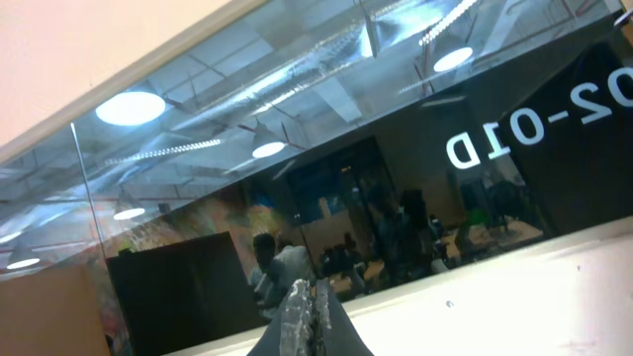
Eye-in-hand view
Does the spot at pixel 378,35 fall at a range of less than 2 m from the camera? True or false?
true
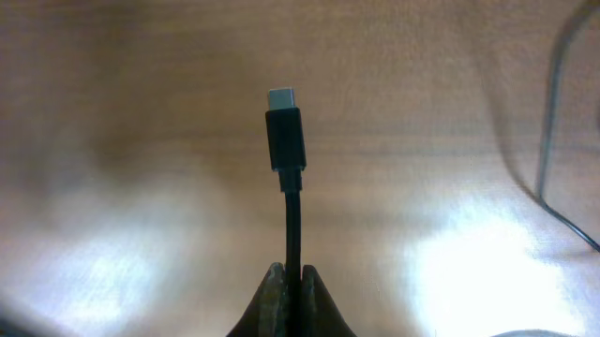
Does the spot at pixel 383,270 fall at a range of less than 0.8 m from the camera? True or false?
true
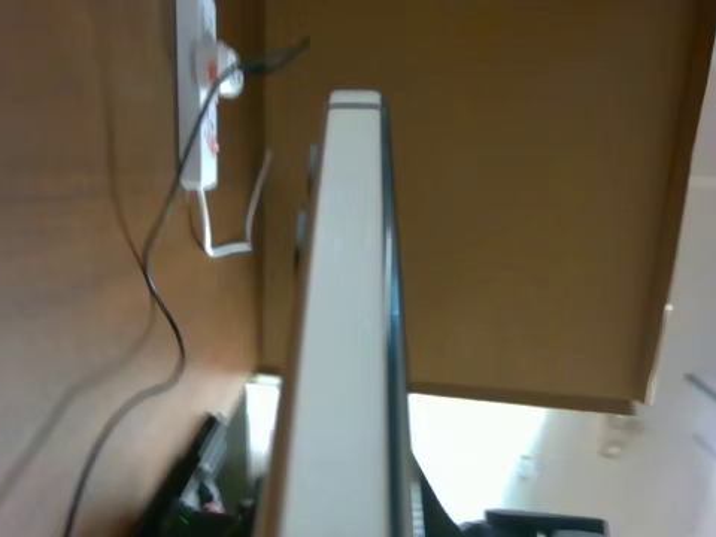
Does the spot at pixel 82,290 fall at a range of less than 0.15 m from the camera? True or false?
false
